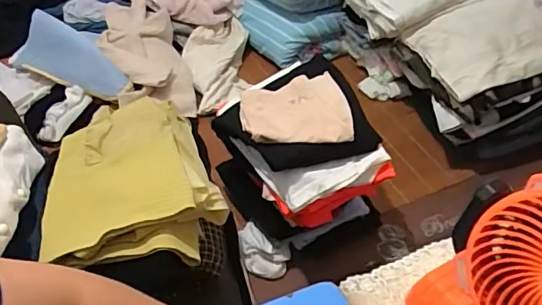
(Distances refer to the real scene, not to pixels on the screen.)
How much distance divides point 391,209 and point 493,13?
18.63 inches

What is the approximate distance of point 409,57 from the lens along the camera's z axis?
1.176 meters

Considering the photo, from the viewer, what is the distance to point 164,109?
75.2cm

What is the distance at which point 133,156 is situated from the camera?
685 mm

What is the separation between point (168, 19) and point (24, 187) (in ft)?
2.701

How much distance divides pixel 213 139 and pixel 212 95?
0.382ft

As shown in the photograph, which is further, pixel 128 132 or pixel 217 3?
pixel 217 3

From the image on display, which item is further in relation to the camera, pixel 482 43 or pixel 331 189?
pixel 482 43

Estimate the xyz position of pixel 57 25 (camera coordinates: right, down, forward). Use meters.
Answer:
(-0.591, -0.353, 1.287)

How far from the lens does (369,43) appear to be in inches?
50.20

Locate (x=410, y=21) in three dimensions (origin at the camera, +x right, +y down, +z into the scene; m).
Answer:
(0.294, -0.285, 1.125)

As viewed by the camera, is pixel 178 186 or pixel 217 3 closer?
pixel 178 186

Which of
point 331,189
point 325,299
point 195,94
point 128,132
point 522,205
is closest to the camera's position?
point 522,205

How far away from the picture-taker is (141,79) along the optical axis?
1.237 meters

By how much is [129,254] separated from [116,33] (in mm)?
914

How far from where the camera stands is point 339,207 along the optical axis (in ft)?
3.208

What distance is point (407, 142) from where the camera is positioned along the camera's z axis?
1.291 metres

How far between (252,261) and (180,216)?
0.412m

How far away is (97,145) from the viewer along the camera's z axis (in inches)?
27.91

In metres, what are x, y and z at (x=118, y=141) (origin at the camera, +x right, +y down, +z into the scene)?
(-0.226, -0.016, 0.709)

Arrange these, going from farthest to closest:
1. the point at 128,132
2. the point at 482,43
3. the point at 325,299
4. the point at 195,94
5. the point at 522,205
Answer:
the point at 195,94 > the point at 482,43 > the point at 128,132 > the point at 325,299 > the point at 522,205

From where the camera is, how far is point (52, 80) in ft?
4.227

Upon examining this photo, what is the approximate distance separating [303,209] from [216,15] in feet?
2.649
